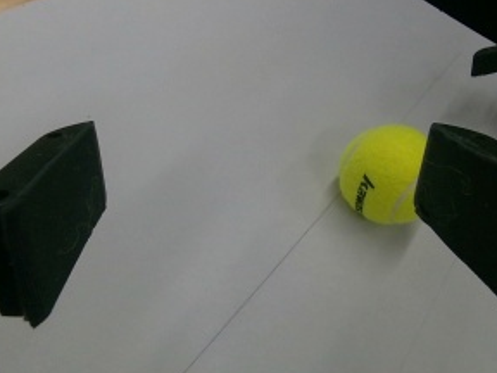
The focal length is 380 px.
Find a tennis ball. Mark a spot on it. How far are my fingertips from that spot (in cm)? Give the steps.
Where the fingertips would meet: pixel (252, 158), depth ≈ 10.8 cm
Tennis ball: pixel (382, 154), depth ≈ 22.9 cm
Ahead = object depth - fingertip depth = 22.9 - 10.8 = 12.1 cm
Right of the fingertips ≈ 8.4 cm
Down from the fingertips ≈ -0.8 cm
Distance = √(ahead² + right² + down²) = √(12.1² + 8.4² + (-0.8)²) = 14.8 cm
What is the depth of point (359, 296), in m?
0.24
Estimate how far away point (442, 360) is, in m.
0.23
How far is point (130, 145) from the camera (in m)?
0.26
